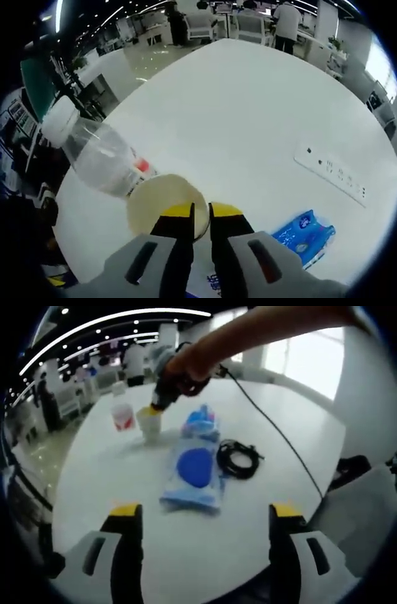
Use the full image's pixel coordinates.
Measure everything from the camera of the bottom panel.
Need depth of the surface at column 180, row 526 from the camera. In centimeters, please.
approx. 19.0 cm

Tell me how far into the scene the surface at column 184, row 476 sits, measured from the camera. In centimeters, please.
approx. 25.5 cm

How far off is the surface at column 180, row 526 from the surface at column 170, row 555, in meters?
approx. 0.053 m

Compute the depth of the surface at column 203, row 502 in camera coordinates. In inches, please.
approx. 8.3 in

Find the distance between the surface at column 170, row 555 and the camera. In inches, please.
approx. 5.9 in

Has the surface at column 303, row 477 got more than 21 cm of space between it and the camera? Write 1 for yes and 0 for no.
1

